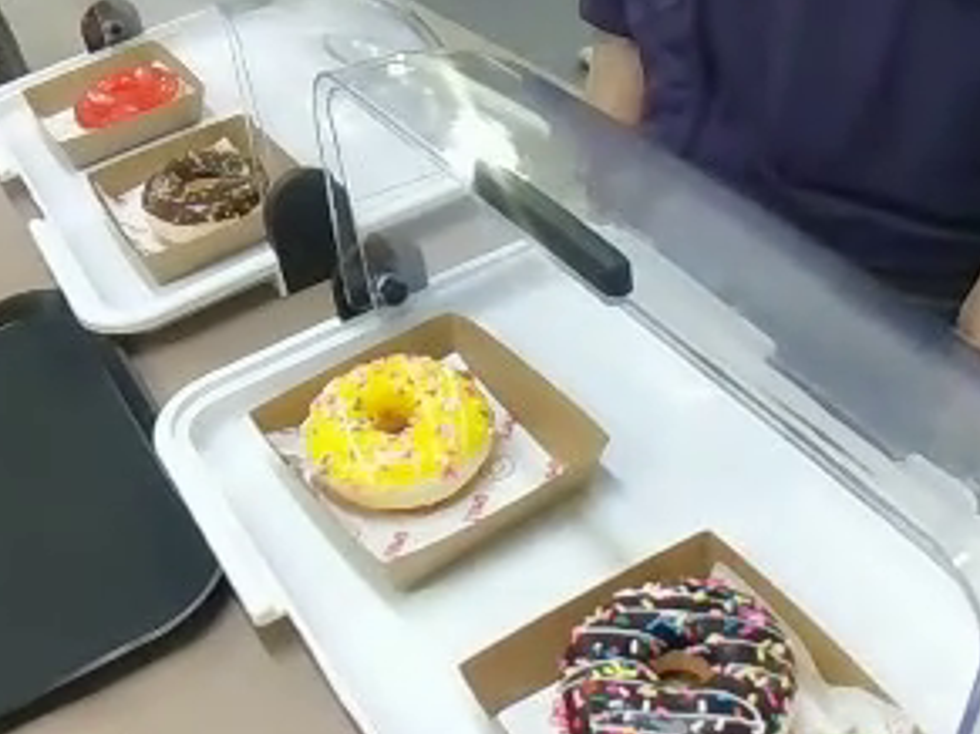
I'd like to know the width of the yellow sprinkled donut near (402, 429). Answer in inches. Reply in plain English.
The real-world width of the yellow sprinkled donut near (402, 429) is close to 3.6 in.
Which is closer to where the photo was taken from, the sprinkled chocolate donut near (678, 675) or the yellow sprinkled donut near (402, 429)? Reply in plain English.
Out of the sprinkled chocolate donut near (678, 675) and the yellow sprinkled donut near (402, 429), closest to the camera is the sprinkled chocolate donut.
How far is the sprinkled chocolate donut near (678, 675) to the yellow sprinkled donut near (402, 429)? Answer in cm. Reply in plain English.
The Euclidean distance from the sprinkled chocolate donut near (678, 675) to the yellow sprinkled donut near (402, 429) measures 20.4 cm.
